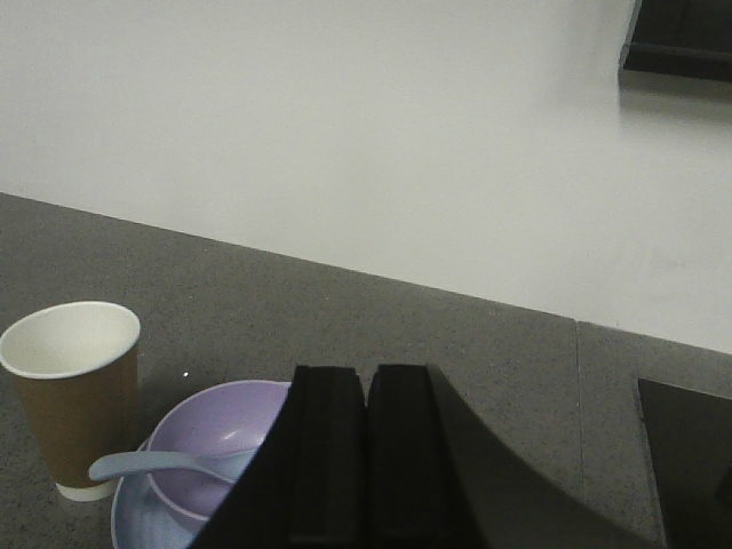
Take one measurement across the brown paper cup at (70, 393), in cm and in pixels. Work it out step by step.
Physical span ~ 14.4 cm
Opposite edges: (70, 303), (70, 498)
Span in the image = 498 - 303 = 195 px
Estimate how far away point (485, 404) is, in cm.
55.6
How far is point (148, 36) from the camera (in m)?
0.735
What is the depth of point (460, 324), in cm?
67.8
